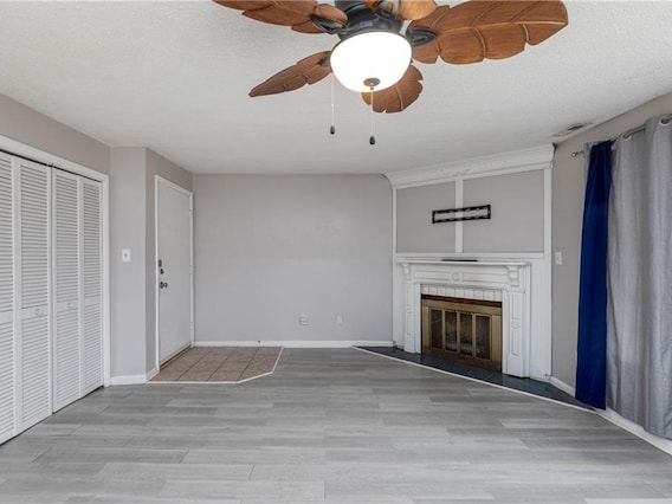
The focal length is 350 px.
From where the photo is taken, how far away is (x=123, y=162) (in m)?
3.43

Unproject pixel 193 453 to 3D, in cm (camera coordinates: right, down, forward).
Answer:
(-93, 132, 227)

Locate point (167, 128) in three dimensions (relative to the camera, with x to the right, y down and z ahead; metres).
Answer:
(-1.42, -1.04, 2.92)

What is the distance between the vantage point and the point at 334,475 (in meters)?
2.07

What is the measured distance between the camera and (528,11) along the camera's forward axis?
1.06 m

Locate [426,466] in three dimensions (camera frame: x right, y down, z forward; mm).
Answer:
(557, 1322, 2152)

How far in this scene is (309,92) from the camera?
89.2 inches

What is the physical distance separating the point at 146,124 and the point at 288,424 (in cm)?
264

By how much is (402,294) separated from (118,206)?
11.4 ft

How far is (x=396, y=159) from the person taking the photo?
397cm

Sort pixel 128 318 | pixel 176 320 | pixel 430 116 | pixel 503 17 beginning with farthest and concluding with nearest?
1. pixel 176 320
2. pixel 128 318
3. pixel 430 116
4. pixel 503 17

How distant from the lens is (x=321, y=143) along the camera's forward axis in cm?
337

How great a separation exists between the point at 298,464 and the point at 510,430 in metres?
1.58

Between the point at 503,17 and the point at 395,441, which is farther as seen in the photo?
the point at 395,441

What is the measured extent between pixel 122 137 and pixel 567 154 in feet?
13.6

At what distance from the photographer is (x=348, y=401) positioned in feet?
10.0

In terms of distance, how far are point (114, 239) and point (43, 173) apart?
900mm

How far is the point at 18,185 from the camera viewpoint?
2.43 m

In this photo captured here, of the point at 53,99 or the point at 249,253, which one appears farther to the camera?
the point at 249,253

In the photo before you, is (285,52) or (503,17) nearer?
(503,17)

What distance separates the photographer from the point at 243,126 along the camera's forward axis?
2.87 metres

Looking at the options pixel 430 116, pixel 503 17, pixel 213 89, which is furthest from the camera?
pixel 430 116

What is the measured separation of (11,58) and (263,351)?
3.64 meters
